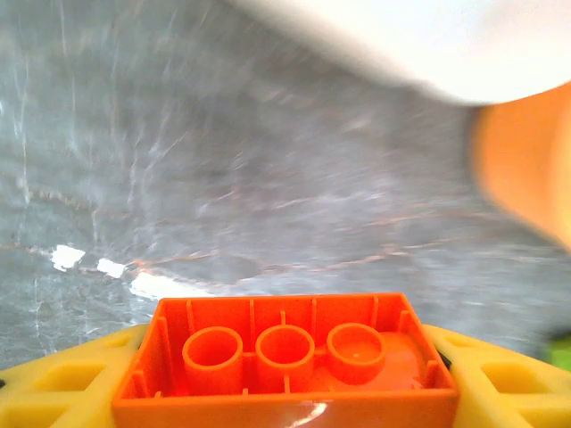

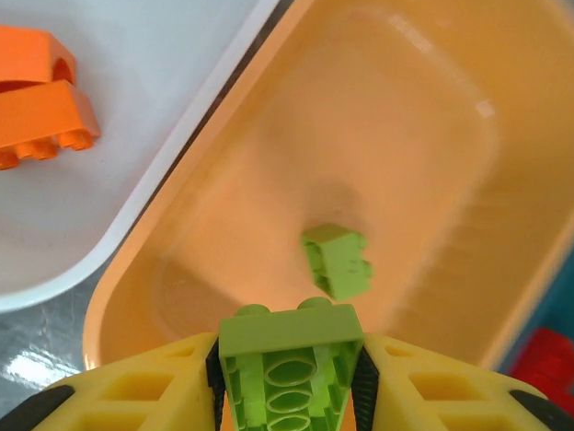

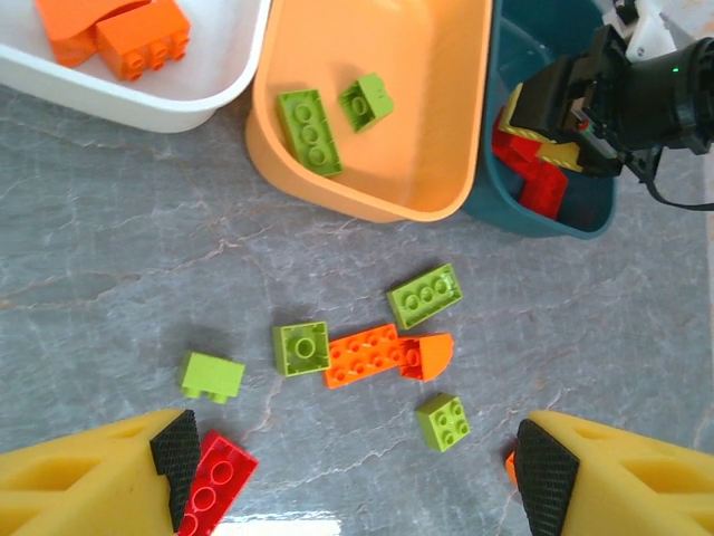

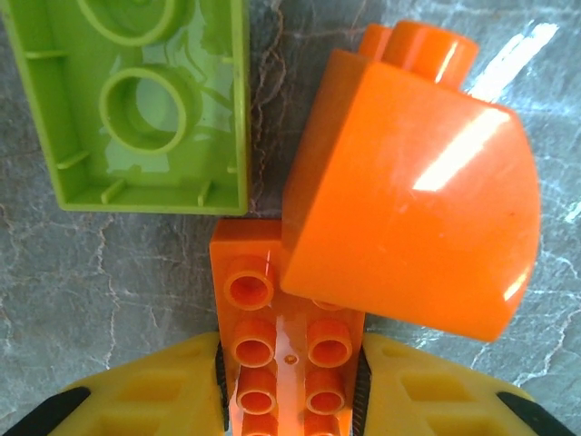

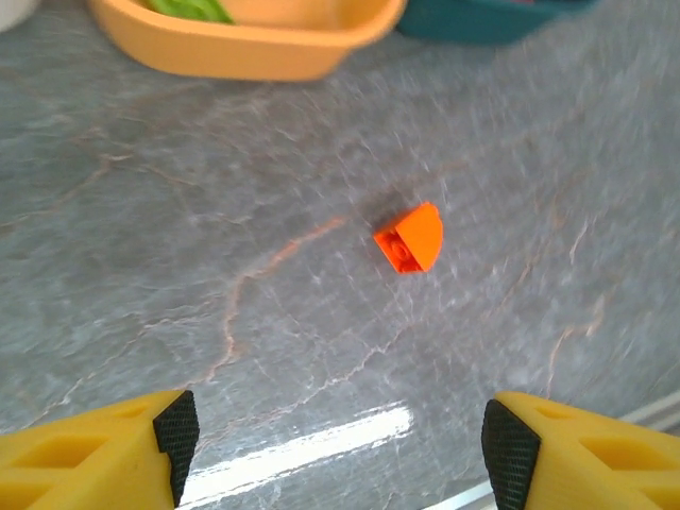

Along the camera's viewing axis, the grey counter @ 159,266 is 9 in out.
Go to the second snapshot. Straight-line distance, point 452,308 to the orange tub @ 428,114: 4 in.
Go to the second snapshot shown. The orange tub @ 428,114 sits 8 in from the camera.
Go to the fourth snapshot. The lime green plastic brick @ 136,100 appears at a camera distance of 2 in.
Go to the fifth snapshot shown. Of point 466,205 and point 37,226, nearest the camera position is point 37,226.
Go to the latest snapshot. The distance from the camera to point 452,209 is 12 in.
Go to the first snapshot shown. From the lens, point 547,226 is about 5 in away.
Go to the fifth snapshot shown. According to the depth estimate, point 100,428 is 3 in from the camera.
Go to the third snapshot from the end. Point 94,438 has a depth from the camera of 3 in.
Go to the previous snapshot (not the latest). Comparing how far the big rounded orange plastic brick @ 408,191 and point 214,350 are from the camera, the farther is point 214,350.
